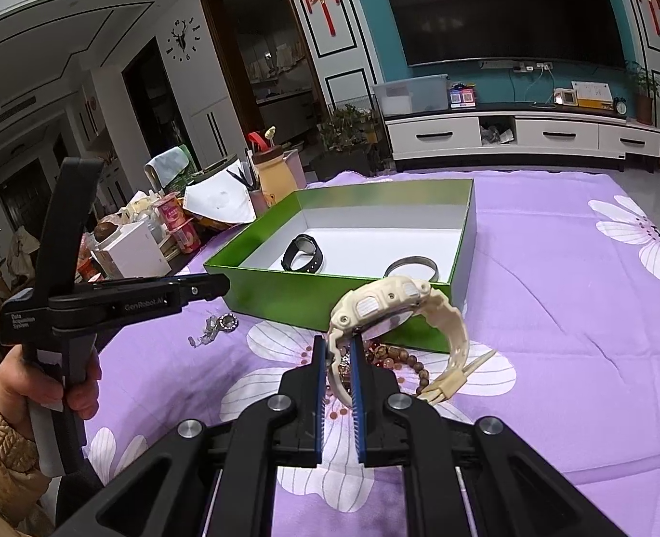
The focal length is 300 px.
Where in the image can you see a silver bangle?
(411,266)

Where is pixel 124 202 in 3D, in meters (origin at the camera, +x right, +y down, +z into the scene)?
(-2.869, -0.911, 3.325)

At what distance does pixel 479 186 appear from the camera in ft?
1.52

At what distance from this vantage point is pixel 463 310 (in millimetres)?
255

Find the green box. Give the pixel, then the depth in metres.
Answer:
(295, 293), 0.269 metres

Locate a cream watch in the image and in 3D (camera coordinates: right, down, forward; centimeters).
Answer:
(392, 307), at (2.6, 1.6, 12.4)

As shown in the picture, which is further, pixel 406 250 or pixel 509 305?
pixel 406 250

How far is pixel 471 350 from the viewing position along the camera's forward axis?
0.22 m

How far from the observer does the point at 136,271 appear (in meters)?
0.48

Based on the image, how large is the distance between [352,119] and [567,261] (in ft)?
6.40

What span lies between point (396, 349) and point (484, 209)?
0.924 feet

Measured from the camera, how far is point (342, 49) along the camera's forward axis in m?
1.75

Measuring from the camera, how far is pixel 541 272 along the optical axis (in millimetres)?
258

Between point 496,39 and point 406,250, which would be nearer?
point 406,250

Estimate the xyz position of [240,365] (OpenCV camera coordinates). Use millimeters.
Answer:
(-92, 98, 282)

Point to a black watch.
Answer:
(303,254)

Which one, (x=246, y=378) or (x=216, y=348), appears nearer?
(x=246, y=378)

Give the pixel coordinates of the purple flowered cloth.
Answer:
[560, 341]

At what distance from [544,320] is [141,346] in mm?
488

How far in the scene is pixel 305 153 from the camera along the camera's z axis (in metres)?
3.39

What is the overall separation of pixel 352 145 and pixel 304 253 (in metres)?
1.78

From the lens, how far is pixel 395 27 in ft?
5.00
